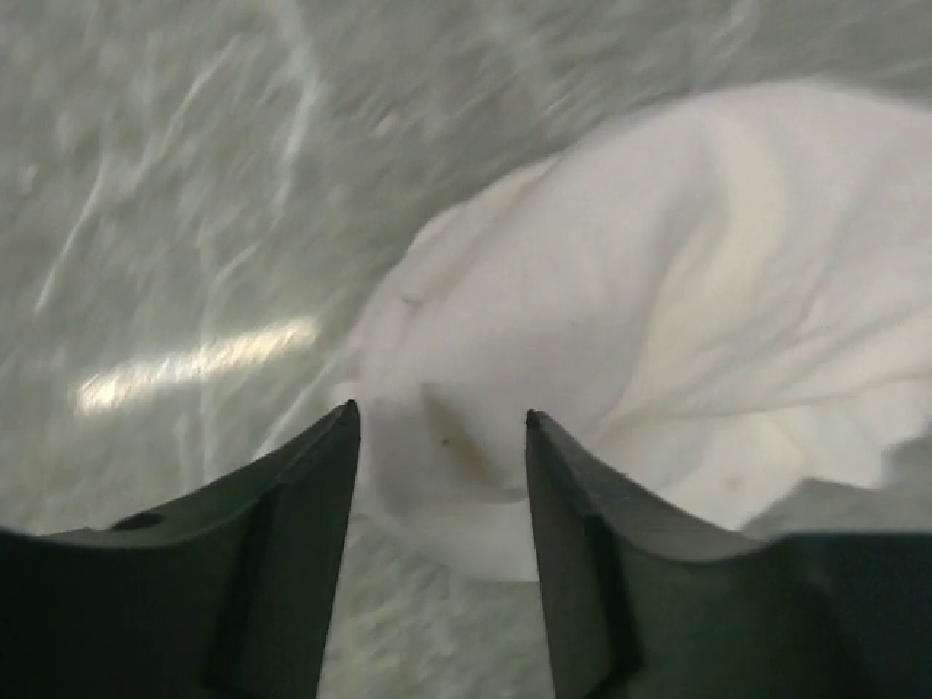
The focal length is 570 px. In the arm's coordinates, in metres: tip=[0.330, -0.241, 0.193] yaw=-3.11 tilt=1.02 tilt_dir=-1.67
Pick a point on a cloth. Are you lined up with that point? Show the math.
Cloth: pixel (701, 284)
Where the gripper would land, going straight down: (392, 423)
Error right in the picture: about 0.155 m
Error up in the picture: about 0.074 m
Picture right, in the arm's axes = (cos(yaw), sin(yaw)) = (cos(-3.11), sin(-3.11)) = (-1.000, -0.032)
Picture up, in the arm's axes = (-sin(yaw), cos(yaw)) = (0.032, -1.000)
Move = error right * picture right + error up * picture up = 0.155 * (-1.000, -0.032) + 0.074 * (0.032, -1.000) = (-0.153, -0.079) m
Target = tip + move = (0.330, -0.241) + (-0.153, -0.079) = (0.177, -0.320) m
Length of the move = sqrt((-0.153)^2 + (-0.079)^2) = 0.172 m
Lined up (within 0.02 m)? 0.172 >= 0.02, so no
